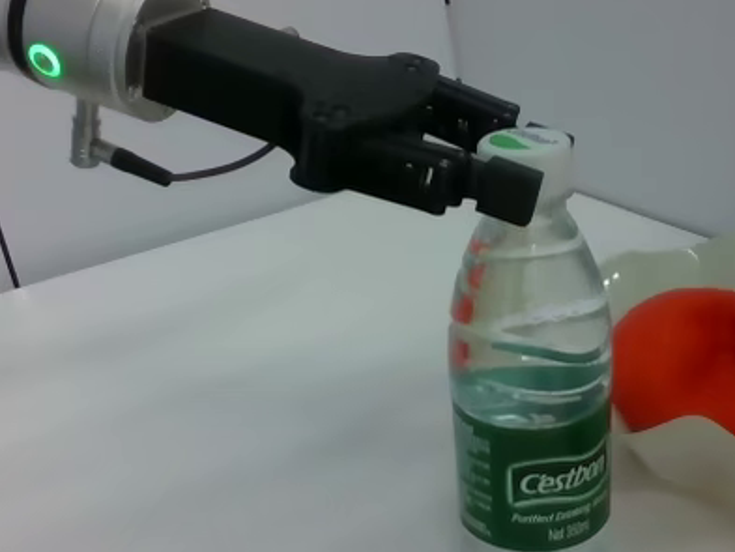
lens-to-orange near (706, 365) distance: 0.496 m
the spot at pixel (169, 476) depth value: 0.590 m
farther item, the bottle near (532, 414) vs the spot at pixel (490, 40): the spot at pixel (490, 40)
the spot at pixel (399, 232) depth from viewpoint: 0.884 m
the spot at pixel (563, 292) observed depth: 0.389 m
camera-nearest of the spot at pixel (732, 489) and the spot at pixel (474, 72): the spot at pixel (732, 489)
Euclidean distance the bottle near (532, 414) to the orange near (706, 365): 0.134 m
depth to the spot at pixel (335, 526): 0.519 m
